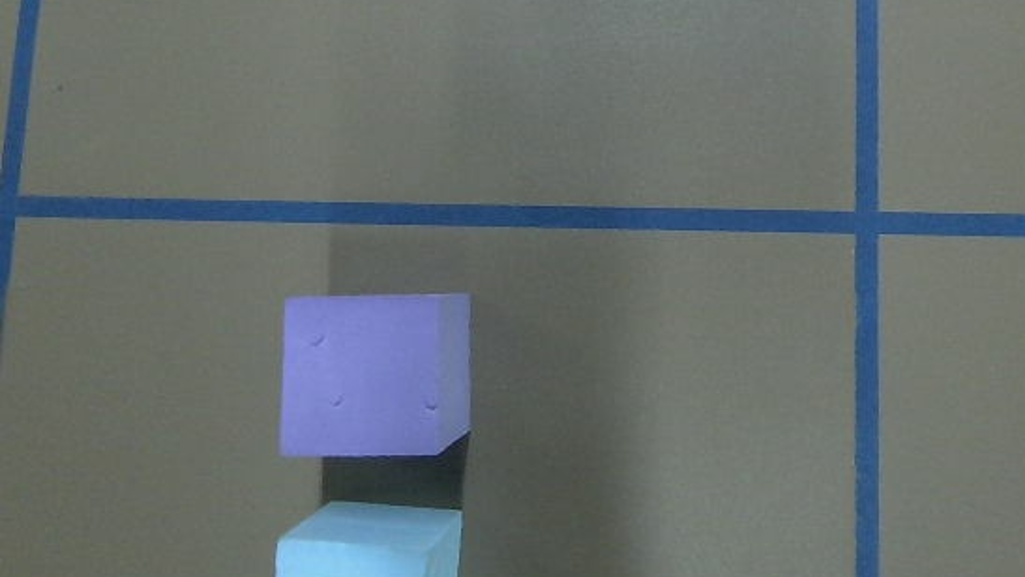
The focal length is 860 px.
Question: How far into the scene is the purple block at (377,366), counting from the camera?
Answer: about 33.3 centimeters

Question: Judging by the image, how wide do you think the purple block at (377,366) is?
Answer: about 7.5 centimeters

